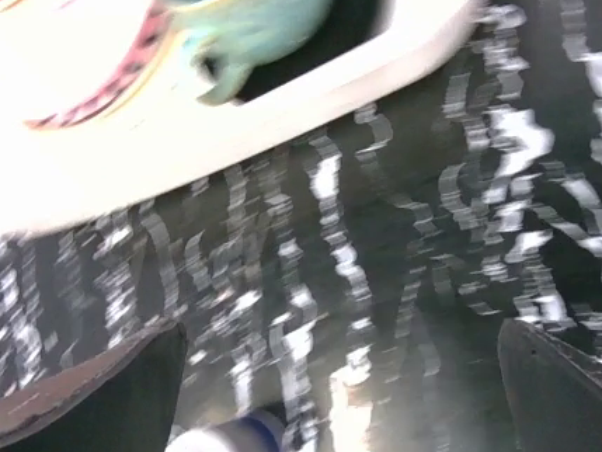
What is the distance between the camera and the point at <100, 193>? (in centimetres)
It's 34.6 centimetres away.
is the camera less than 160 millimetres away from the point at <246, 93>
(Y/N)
N
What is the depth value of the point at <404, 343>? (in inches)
13.0 inches or so.
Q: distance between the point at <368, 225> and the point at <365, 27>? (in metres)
0.127 metres or so.
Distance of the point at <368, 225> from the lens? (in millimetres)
352 millimetres from the camera.
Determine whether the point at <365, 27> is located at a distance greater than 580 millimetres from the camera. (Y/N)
N
